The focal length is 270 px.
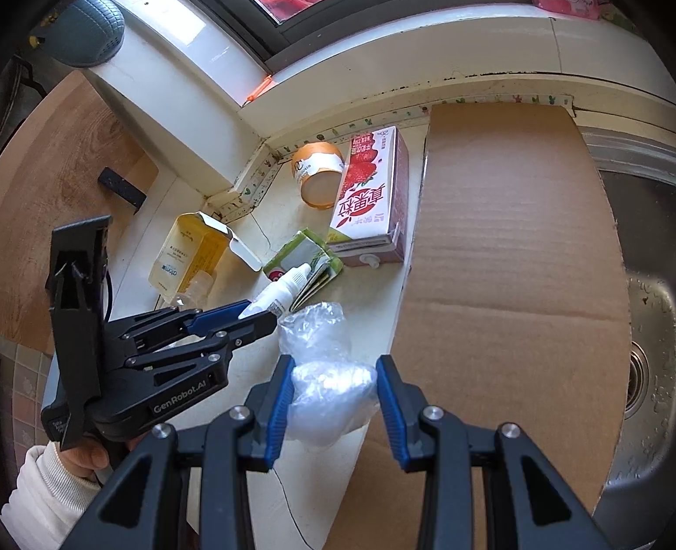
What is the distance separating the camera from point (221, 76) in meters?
0.301

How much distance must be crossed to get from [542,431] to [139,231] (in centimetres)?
49.3

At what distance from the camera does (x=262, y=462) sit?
0.198 ft

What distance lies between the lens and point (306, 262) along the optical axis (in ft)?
0.728

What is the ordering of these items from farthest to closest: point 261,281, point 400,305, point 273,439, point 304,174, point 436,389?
point 261,281 > point 304,174 > point 400,305 > point 436,389 > point 273,439

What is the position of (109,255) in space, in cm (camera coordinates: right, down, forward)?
(-30.6, -3.3, 26.1)

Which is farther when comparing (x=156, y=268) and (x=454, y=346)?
(x=156, y=268)

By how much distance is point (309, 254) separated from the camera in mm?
221

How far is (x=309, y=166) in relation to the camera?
0.808 feet

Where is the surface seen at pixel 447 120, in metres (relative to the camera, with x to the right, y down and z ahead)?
(0.118, -0.169, 0.239)

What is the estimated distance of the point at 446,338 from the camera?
0.152 m

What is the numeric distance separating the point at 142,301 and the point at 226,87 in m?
0.352

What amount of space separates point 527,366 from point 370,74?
0.331m

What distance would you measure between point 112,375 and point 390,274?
0.664ft

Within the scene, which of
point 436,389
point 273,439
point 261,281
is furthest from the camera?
point 261,281

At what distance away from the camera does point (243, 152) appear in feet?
1.217

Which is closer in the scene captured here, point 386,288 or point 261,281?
point 386,288

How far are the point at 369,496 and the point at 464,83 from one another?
0.387 metres

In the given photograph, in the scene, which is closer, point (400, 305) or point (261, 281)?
point (400, 305)

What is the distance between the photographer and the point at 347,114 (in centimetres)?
31.3

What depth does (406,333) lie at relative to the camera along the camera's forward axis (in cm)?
16.8

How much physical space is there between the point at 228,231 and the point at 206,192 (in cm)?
18.0

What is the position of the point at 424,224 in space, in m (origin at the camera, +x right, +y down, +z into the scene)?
(0.067, -0.039, 0.198)
